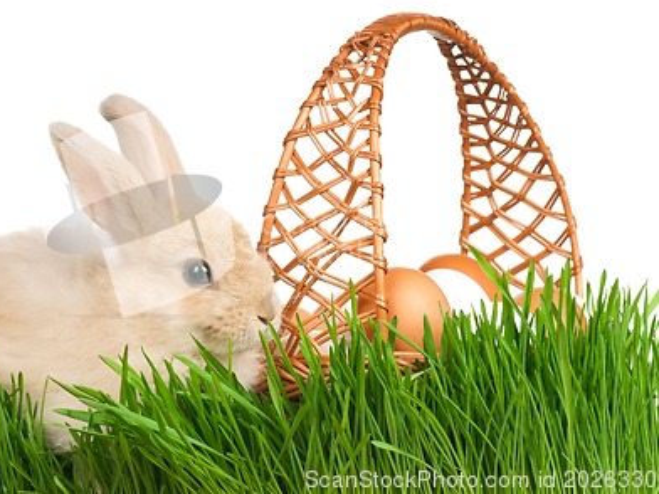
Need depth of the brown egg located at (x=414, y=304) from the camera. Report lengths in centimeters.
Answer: 89.6cm
